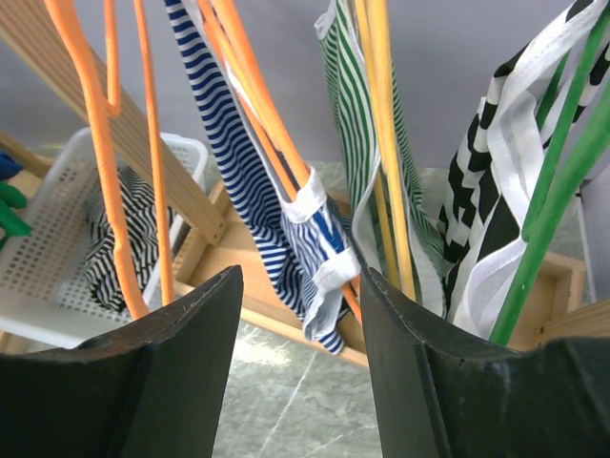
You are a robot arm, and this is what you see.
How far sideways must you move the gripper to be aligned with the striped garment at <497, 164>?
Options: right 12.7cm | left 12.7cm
right 12.7cm
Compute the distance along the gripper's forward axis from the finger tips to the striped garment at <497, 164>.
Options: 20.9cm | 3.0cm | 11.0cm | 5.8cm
11.0cm
